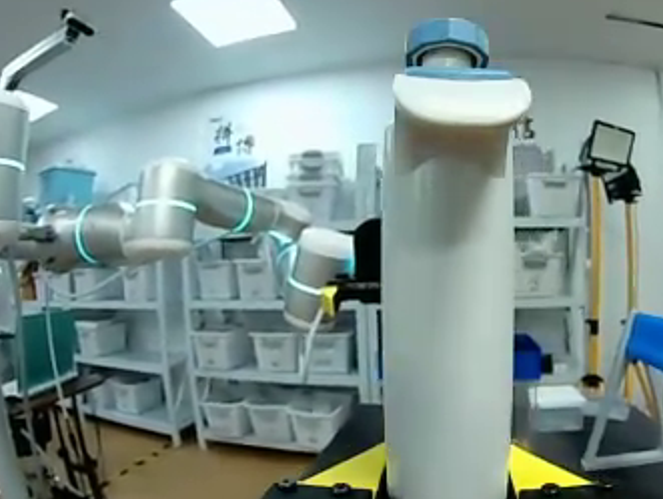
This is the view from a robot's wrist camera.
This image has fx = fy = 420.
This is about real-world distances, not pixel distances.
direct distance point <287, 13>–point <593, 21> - 6.0 ft
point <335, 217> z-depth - 8.2 ft
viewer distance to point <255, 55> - 9.3 ft
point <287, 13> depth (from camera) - 7.3 ft
